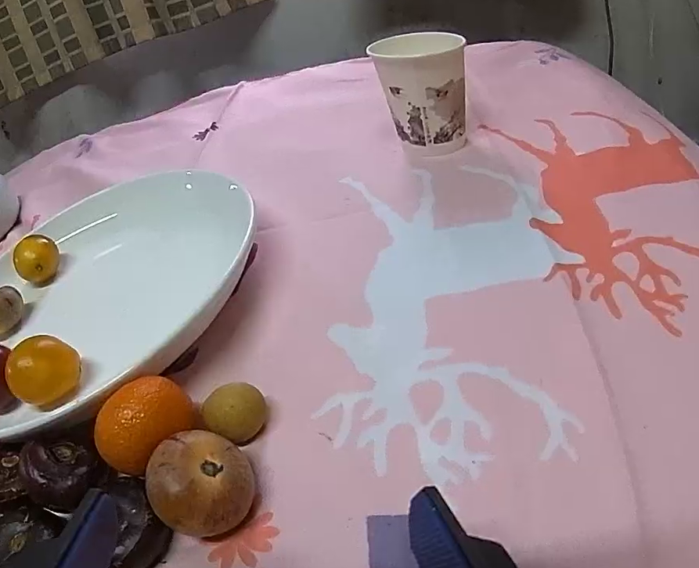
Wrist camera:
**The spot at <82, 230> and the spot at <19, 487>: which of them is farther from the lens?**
The spot at <82, 230>

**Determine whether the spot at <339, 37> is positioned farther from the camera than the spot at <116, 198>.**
Yes

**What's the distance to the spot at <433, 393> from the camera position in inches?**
About 7.7 inches

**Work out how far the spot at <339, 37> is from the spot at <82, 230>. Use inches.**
About 31.4 inches

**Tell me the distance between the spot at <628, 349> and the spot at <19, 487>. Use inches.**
About 11.1 inches

